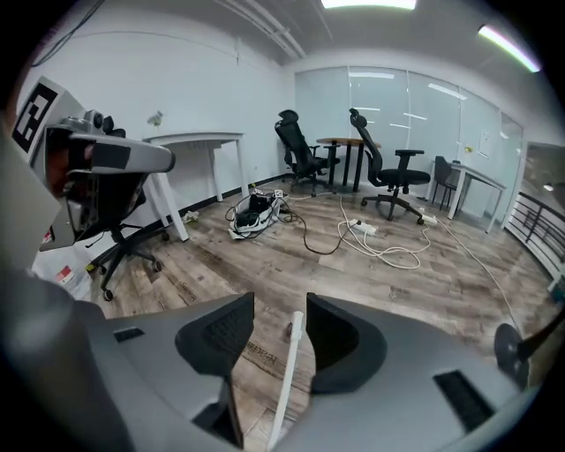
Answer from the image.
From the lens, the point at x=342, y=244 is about 75.8 centimetres away.
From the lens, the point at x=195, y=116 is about 102.5 centimetres away.
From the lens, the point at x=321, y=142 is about 170.1 centimetres away.
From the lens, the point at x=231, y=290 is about 52.5 centimetres away.
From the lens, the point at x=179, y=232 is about 80.8 centimetres away.
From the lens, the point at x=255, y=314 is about 43.5 centimetres away.
